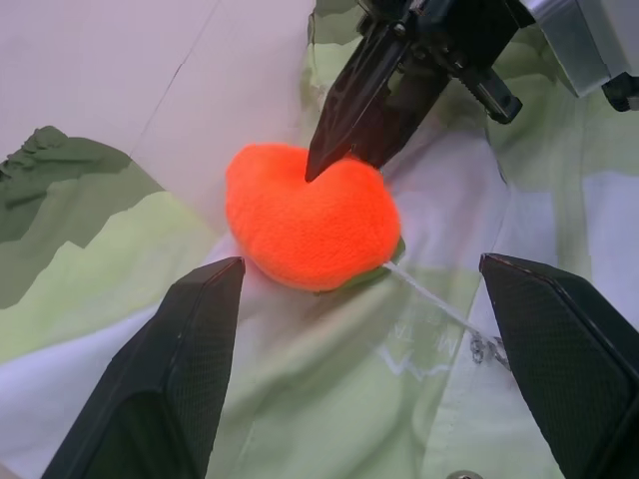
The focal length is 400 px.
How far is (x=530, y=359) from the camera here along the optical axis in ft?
0.263

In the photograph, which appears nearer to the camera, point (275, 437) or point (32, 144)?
point (275, 437)

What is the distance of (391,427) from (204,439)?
102mm

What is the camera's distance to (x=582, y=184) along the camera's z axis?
0.628 feet

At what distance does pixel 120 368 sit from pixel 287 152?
5.51 inches

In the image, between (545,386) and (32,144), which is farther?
(32,144)

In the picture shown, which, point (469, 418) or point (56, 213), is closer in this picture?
point (469, 418)

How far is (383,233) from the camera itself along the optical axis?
163 millimetres

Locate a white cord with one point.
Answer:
[433,298]

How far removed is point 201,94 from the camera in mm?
278

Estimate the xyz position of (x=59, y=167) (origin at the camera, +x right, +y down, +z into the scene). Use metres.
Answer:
(-0.170, -0.048, 0.254)

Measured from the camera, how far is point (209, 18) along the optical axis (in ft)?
1.037

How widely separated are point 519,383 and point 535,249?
0.370ft

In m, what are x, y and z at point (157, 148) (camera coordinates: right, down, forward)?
(-0.107, -0.062, 0.260)

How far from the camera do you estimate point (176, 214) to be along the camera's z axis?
0.231m

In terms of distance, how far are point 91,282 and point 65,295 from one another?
1.5 cm

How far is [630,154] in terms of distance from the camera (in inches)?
7.62

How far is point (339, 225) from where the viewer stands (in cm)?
15.8
